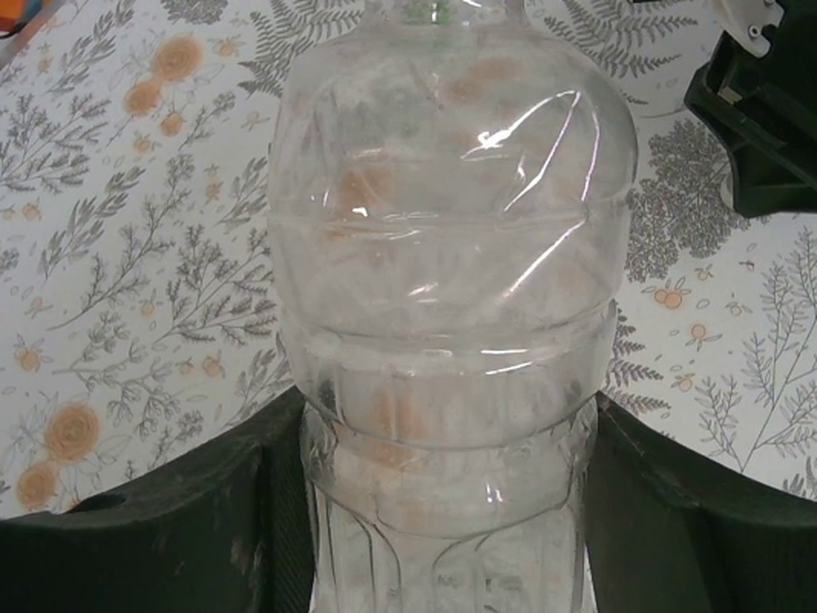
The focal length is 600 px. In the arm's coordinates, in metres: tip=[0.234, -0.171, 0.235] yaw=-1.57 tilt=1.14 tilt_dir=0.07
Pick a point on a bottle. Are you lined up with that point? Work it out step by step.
Bottle: pixel (456, 154)
Spot straight below the gripper: (449, 391)
Error right in the picture ≈ 0.011 m
Error up in the picture ≈ 0.027 m
Picture right, in the arm's axes = (cos(yaw), sin(yaw)) = (cos(-1.57), sin(-1.57)) = (0.001, -1.000)
Picture up, in the arm's axes = (-sin(yaw), cos(yaw)) = (1.000, 0.001)
Move = error right * picture right + error up * picture up = 0.011 * (0.001, -1.000) + 0.027 * (1.000, 0.001) = (0.027, -0.011) m
Goal = tip + move = (0.234, -0.171) + (0.027, -0.011) = (0.261, -0.182) m
Length of the move = sqrt(0.027^2 + (-0.011)^2) = 0.029 m
Lined up (within 0.02 m)? 0.029 >= 0.02, so no
